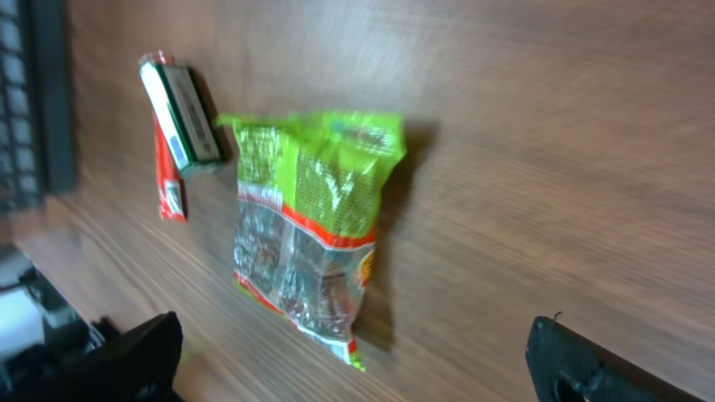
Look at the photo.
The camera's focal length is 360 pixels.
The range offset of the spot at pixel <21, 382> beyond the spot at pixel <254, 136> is 1813mm.
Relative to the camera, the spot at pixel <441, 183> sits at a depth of 207mm.
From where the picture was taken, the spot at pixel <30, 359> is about 2185mm away.
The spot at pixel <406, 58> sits 204mm from the camera.
